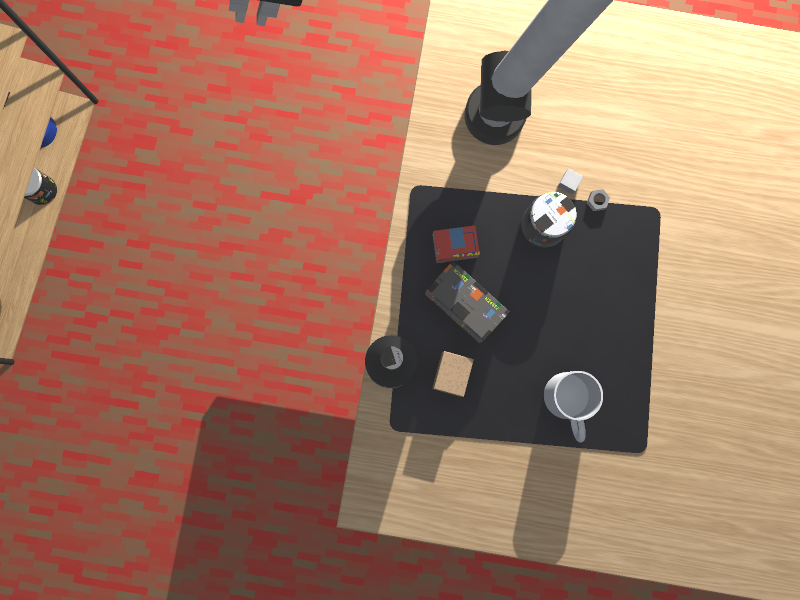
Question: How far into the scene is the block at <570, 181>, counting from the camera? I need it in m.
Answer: 1.50 m.

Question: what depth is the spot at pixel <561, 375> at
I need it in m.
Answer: 1.43 m.

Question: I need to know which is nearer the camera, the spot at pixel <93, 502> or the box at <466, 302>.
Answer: The box at <466, 302>.

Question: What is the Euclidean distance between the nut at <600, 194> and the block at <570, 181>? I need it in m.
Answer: 0.06 m.

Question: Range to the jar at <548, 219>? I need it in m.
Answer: 1.42 m.

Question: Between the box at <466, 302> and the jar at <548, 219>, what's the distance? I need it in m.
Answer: 0.19 m.

